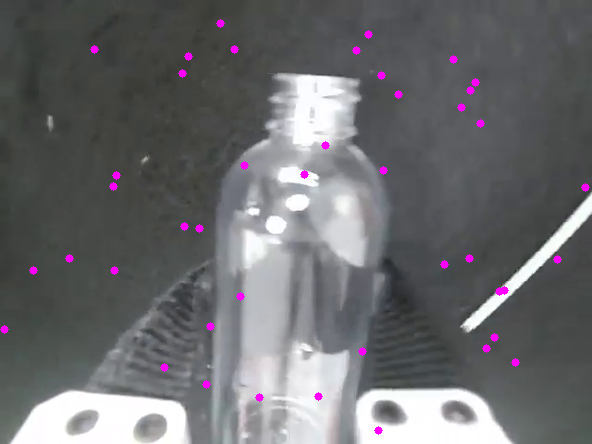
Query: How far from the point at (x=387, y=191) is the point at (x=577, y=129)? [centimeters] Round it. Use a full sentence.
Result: The distance of the point at (x=577, y=129) from the point at (x=387, y=191) is about 6 cm.
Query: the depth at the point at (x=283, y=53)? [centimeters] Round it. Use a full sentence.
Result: The point at (x=283, y=53) lies at roughly 12 cm from the camera.
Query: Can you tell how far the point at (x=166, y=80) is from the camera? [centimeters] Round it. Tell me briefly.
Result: The depth of the point at (x=166, y=80) is 12 cm.
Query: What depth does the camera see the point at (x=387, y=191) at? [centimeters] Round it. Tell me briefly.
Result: The scene depth at the point at (x=387, y=191) is 13 cm.
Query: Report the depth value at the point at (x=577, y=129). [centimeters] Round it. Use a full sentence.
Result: In camera coordinates, the point at (x=577, y=129) has a depth of 12 cm.
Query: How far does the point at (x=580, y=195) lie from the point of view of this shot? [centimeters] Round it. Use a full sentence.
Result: The point at (x=580, y=195) has a depth from the camera of 13 cm.
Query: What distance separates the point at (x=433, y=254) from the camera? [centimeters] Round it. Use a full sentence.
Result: Looking through the camera, the point at (x=433, y=254) is about 13 cm away.
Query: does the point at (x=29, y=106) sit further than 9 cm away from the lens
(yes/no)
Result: Yes
